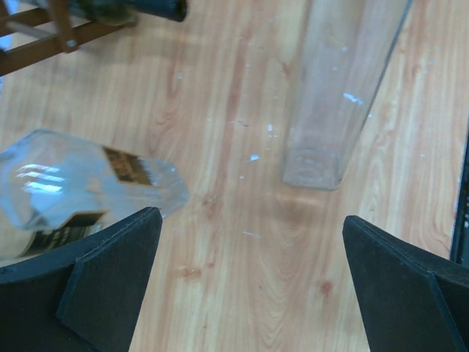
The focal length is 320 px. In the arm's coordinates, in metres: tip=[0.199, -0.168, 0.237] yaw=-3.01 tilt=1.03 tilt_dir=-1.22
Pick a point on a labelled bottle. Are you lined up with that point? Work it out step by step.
Labelled bottle: at (58, 187)
Going straight down, the gripper lands at: (319, 218)
Offset right in the image ~ -0.168 m
Offset up in the image ~ 0.019 m
Image right, in the arm's axes = (cos(yaw), sin(yaw)) = (cos(-3.01), sin(-3.01)) = (-0.991, -0.131)
Image up, in the arm's axes = (-sin(yaw), cos(yaw)) = (0.131, -0.991)
Move = offset right * image right + offset up * image up = -0.168 * (-0.991, -0.131) + 0.019 * (0.131, -0.991) = (0.169, 0.003) m
Target = tip + move = (0.199, -0.168) + (0.169, 0.003) = (0.368, -0.165) m
Distance to move = sqrt(0.169**2 + 0.003**2) = 0.169 m
Lined up (within 0.02 m)? 0.169 >= 0.02, so no
